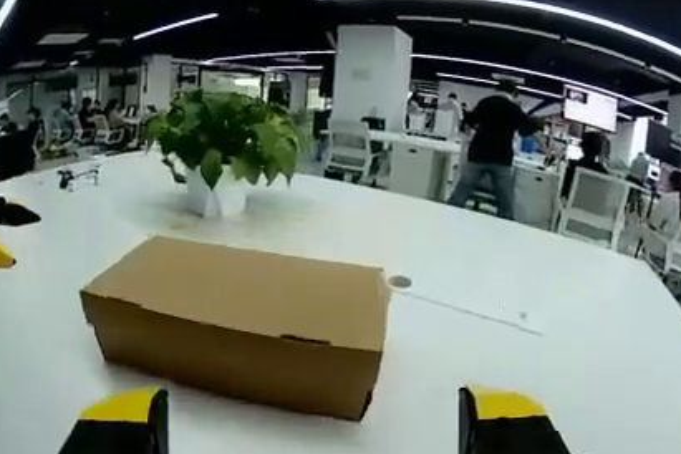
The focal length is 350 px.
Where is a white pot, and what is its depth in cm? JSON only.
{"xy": [224, 202], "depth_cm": 78.2}
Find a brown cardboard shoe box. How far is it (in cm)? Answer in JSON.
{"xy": [257, 327], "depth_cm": 27.6}
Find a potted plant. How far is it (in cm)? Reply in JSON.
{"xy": [231, 138], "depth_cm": 68.8}
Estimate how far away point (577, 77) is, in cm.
422.3
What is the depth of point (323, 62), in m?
5.56
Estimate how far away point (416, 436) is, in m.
0.27
